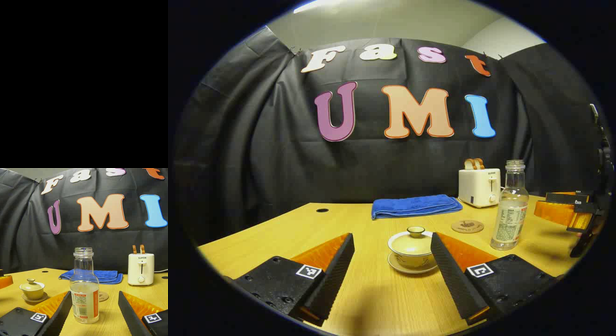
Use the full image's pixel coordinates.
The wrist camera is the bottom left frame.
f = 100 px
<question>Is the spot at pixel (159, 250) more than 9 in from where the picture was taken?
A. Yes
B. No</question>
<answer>A</answer>
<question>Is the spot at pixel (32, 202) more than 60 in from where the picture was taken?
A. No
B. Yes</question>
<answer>A</answer>
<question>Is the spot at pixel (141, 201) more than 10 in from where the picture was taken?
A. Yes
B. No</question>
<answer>A</answer>
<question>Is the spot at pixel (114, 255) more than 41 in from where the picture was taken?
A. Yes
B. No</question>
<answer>B</answer>
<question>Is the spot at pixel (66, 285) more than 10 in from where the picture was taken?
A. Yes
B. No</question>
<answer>A</answer>
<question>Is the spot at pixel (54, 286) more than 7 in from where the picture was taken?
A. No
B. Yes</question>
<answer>B</answer>
